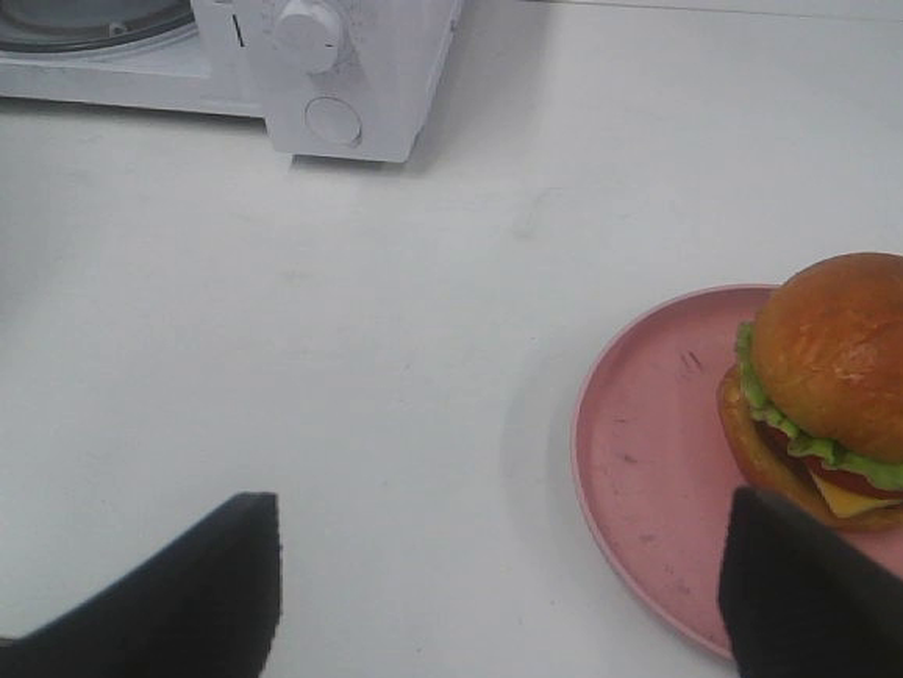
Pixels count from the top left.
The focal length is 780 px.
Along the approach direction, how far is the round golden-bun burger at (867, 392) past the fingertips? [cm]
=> 16.0 centimetres
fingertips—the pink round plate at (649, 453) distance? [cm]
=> 27.5 centimetres
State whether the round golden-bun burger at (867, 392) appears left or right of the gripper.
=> right
